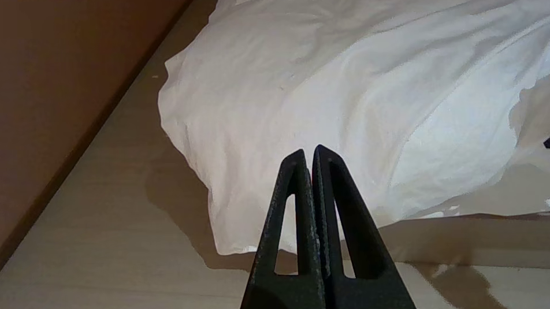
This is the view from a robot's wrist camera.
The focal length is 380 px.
[request] How far off is the reddish-brown wall located at (10, 81) from whoever took this picture?
[reply] 43.3 in
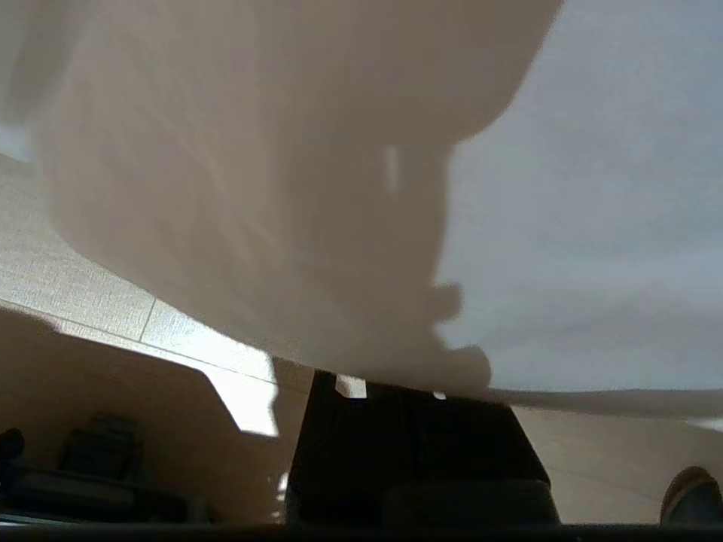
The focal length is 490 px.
[request] How far off is point (632, 450) from whoever took this picture?
[reply] 32.9 in
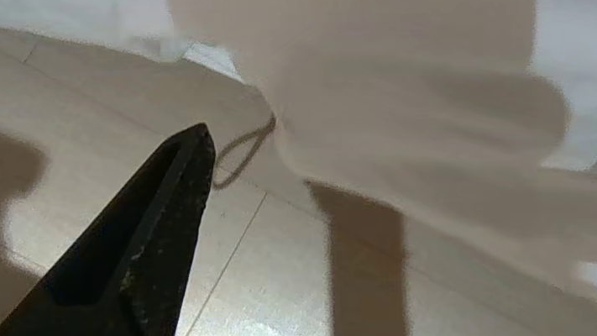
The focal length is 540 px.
[request] How far off is point (531, 309) from whoever took this picture?
[reply] 25.5 in
